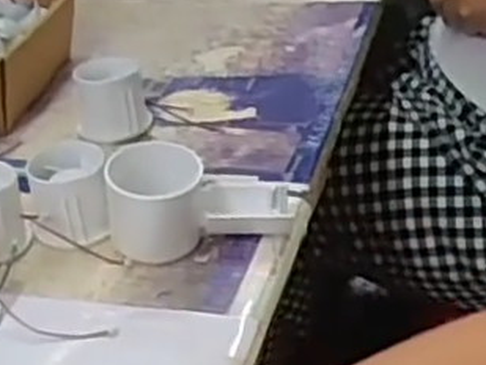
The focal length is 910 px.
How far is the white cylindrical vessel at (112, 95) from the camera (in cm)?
71.0
